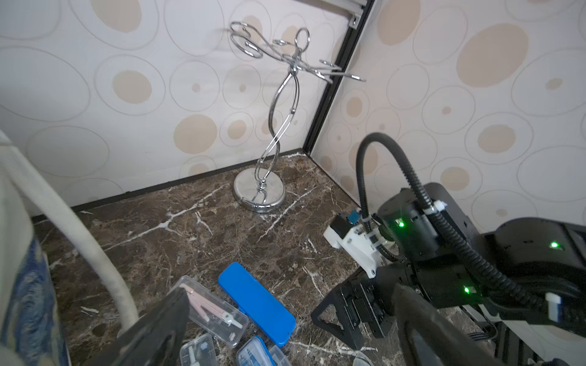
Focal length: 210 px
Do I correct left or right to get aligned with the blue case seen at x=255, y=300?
left
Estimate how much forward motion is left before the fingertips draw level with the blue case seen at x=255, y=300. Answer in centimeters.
17.6 cm
